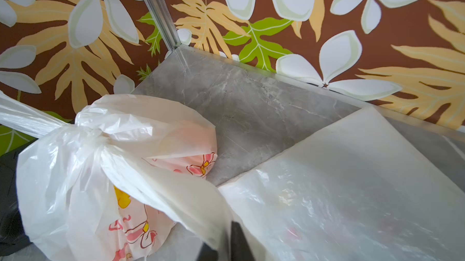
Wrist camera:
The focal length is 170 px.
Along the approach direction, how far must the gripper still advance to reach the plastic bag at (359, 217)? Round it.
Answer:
10 cm.
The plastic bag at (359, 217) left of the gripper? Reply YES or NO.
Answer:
NO.
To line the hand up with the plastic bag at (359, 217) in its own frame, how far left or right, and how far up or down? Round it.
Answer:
18 cm right, then 11 cm down.
